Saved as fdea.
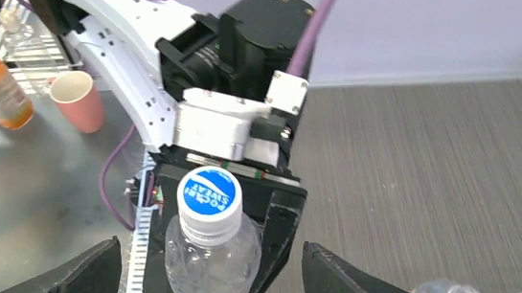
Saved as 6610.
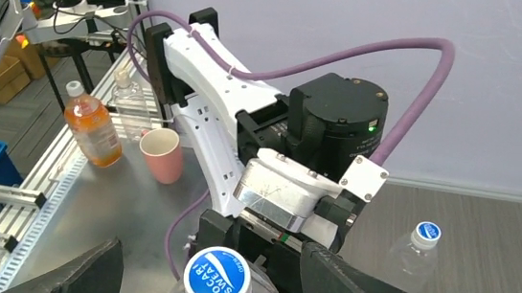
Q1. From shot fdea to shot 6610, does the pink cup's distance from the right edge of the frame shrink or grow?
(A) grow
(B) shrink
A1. B

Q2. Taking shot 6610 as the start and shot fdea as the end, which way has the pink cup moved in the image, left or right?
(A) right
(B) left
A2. B

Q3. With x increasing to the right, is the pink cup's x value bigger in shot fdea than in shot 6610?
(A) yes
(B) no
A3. B

